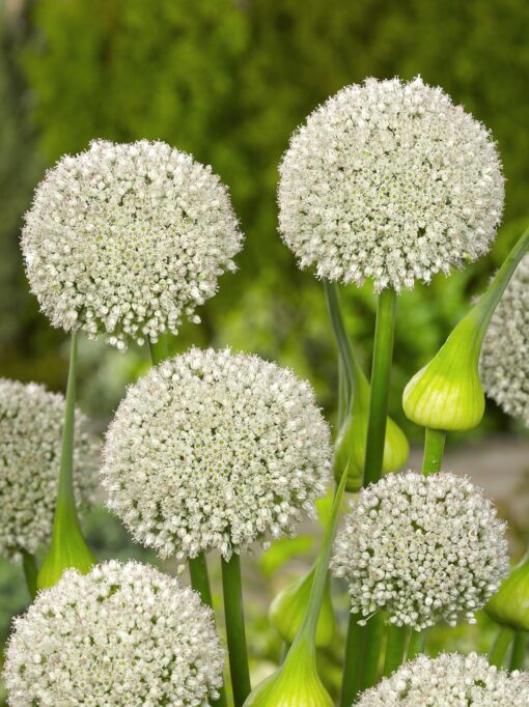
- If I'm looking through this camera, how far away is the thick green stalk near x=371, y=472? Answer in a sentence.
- The depth is 668 millimeters.
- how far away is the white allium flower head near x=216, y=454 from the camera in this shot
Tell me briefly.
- Roughly 606 millimeters.
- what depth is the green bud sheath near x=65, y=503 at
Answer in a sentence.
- It's 648 millimeters away.
